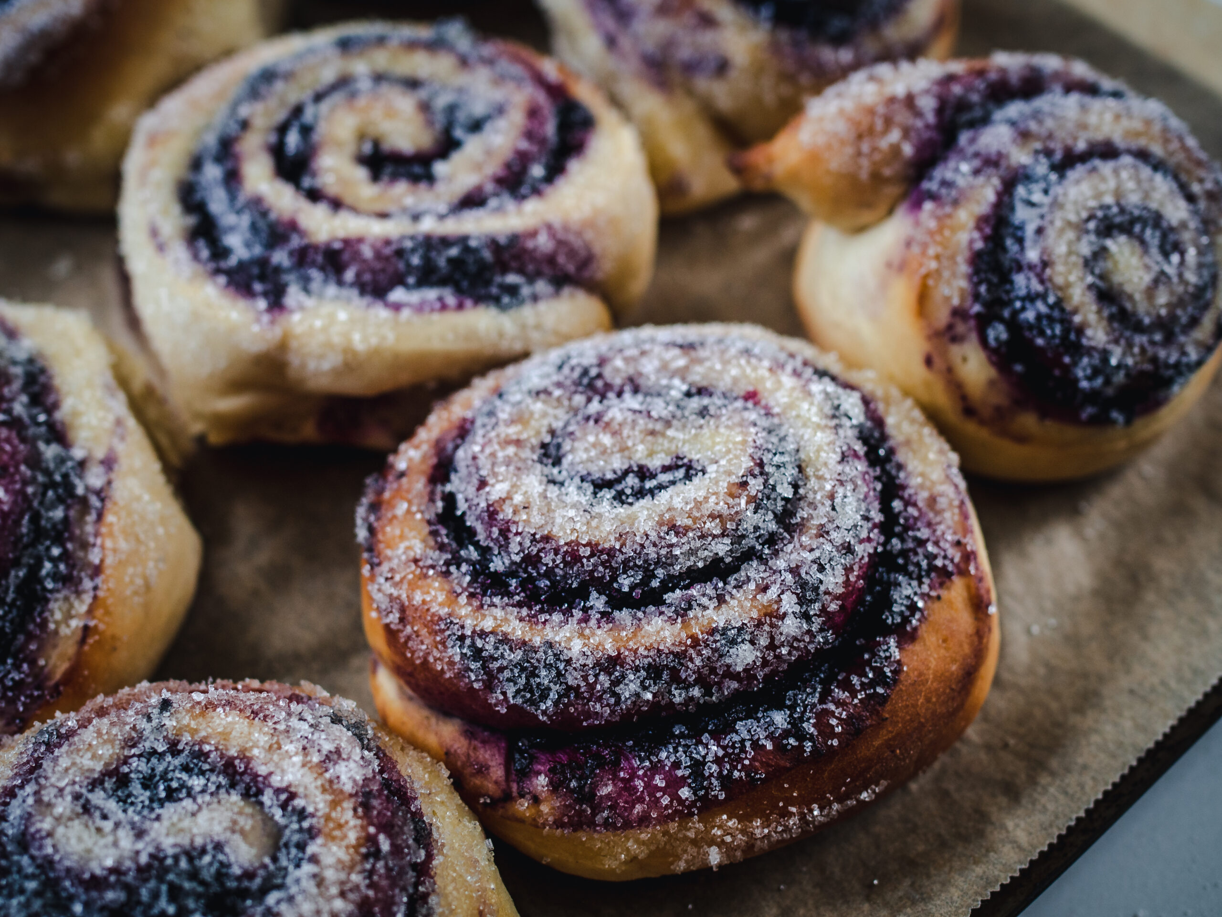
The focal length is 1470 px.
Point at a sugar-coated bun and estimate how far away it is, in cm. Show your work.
Pixel: (676, 594)
Opposite edges: (368, 604), (989, 590)
Size in the image = sqrt((989 - 368)^2 + (604 - 590)^2) = 621 px
Physical size: about 9.5 cm
Depth = focal length * physical size / size in the image = 1470 * 9.5 / 621 = 22.5 cm
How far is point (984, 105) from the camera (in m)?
0.269
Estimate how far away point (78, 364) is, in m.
0.260
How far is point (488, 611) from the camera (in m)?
0.223
